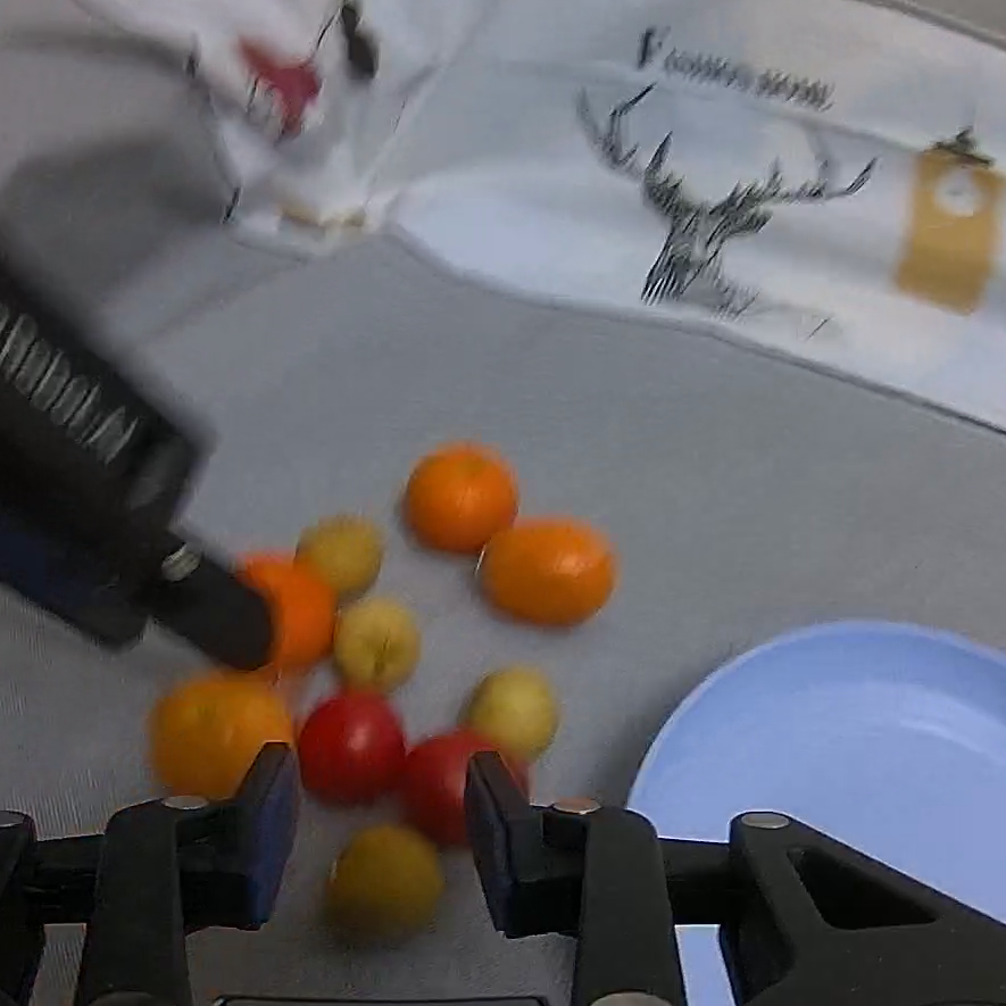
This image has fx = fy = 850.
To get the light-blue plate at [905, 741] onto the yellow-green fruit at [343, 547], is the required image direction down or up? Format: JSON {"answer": "up"}
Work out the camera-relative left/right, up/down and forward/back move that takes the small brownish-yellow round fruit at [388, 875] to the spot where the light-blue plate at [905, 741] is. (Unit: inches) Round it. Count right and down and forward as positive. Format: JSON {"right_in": 7, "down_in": -1, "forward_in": 2}
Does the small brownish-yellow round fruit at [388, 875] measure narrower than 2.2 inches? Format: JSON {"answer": true}
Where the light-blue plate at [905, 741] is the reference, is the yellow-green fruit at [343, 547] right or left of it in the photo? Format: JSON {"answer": "left"}
